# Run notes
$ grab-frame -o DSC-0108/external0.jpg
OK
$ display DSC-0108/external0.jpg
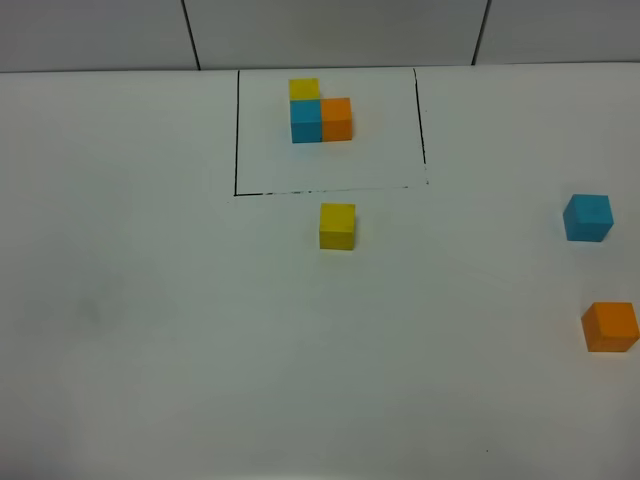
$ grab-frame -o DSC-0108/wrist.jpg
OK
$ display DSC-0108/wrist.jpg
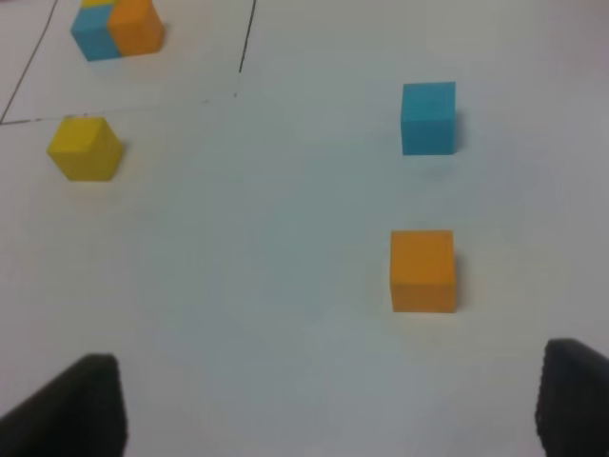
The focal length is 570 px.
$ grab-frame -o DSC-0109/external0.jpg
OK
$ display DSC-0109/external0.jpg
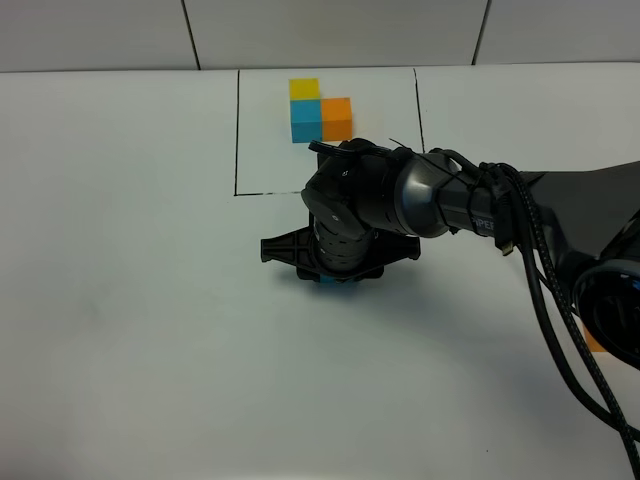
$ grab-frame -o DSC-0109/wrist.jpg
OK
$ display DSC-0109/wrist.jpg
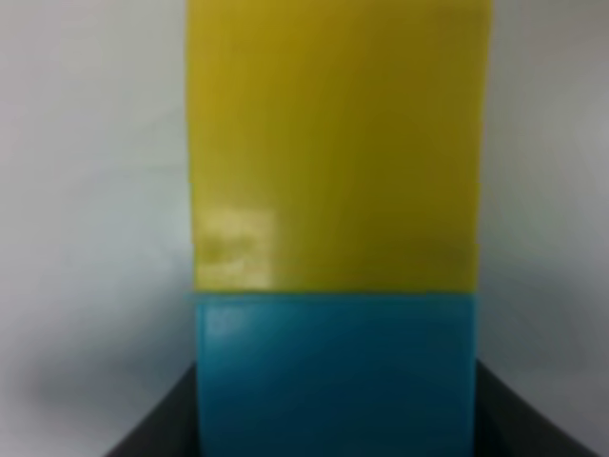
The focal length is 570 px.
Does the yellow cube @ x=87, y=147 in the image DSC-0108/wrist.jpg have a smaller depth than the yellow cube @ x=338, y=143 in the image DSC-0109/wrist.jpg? No
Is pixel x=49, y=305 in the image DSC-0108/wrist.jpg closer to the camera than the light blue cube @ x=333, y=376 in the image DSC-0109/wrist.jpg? No
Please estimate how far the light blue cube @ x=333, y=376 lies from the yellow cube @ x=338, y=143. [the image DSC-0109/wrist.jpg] 3.8 cm
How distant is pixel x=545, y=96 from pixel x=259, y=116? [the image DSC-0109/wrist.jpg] 6.1 cm
